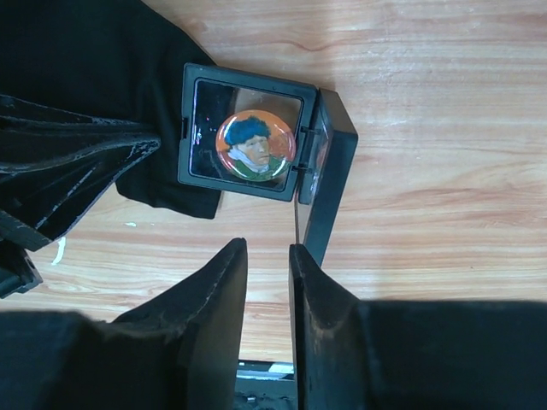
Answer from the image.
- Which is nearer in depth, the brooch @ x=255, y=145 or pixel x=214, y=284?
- Pixel x=214, y=284
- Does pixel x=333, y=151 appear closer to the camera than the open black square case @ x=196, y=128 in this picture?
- Yes
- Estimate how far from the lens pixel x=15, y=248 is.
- ~0.173 meters
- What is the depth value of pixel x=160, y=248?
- ~0.267 meters
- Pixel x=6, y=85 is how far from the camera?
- ~0.164 meters
